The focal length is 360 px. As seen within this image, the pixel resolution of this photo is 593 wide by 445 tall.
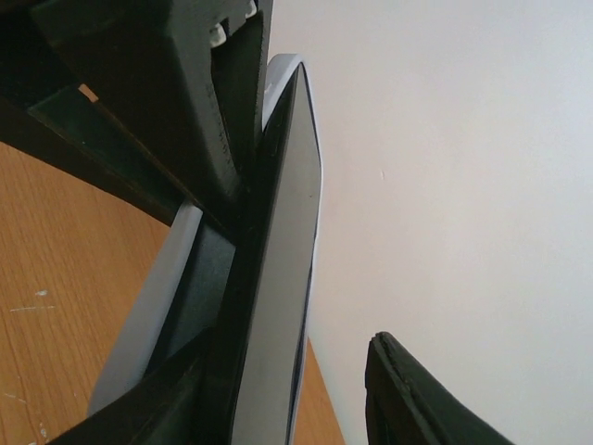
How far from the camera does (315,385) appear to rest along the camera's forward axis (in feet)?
1.826

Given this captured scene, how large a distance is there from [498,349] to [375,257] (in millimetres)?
192

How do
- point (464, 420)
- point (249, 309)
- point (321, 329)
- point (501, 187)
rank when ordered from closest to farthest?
point (464, 420) < point (249, 309) < point (501, 187) < point (321, 329)

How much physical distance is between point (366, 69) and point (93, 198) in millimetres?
364

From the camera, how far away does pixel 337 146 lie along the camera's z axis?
1.683 ft

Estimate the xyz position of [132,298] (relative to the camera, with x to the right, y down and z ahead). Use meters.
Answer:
(-0.157, 0.075, 0.348)

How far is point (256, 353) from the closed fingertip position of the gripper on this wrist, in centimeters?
1.6

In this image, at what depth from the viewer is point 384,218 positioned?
0.498 m

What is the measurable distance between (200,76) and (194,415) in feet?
0.212

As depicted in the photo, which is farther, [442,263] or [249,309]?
[442,263]

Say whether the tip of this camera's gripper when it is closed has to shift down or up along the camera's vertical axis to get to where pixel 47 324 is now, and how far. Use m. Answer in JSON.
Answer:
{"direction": "down", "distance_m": 0.049}

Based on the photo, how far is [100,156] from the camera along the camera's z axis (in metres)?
0.078

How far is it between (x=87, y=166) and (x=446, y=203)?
446 mm

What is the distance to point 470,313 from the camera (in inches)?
18.33

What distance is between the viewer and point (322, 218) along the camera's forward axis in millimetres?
541

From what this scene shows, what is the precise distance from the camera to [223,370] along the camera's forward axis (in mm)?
74

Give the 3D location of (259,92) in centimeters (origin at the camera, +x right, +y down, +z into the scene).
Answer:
(-1.0, -3.6, 10.3)

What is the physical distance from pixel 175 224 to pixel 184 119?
36mm

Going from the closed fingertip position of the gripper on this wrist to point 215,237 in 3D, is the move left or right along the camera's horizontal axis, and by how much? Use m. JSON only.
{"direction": "left", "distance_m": 0.024}

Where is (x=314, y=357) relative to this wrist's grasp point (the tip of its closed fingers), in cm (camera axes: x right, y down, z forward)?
(2.8, 18.5, 48.2)

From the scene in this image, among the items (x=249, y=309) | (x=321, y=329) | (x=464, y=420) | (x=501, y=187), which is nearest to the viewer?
(x=464, y=420)

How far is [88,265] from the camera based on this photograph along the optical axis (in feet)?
1.055

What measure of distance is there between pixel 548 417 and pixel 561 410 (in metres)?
0.018

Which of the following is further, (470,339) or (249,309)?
(470,339)

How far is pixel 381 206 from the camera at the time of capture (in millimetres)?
497

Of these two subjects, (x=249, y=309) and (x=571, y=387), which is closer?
(x=249, y=309)

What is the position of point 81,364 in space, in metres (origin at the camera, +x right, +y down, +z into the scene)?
(-0.176, 0.118, 0.293)
